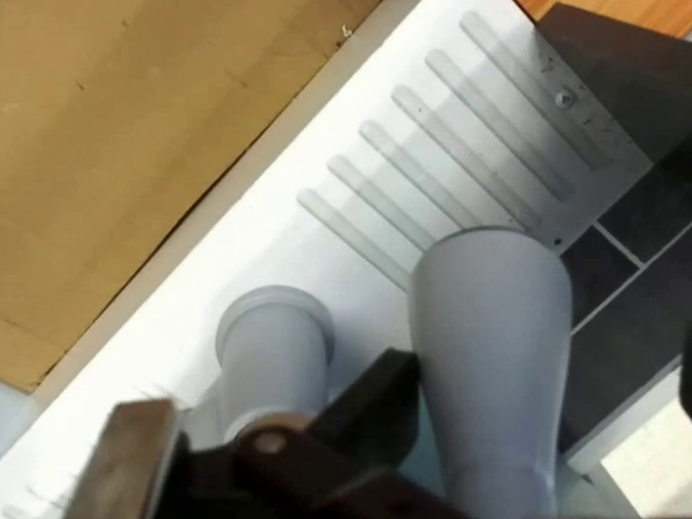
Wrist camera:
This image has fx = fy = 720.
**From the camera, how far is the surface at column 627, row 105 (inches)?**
~9.5 inches

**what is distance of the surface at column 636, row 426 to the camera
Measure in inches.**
~8.8 inches

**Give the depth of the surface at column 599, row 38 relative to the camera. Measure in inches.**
~8.8 inches

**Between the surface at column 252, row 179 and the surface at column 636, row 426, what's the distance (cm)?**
~17.8 centimeters

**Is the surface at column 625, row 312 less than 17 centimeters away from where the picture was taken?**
Nope

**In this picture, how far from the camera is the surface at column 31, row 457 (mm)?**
~341 millimeters

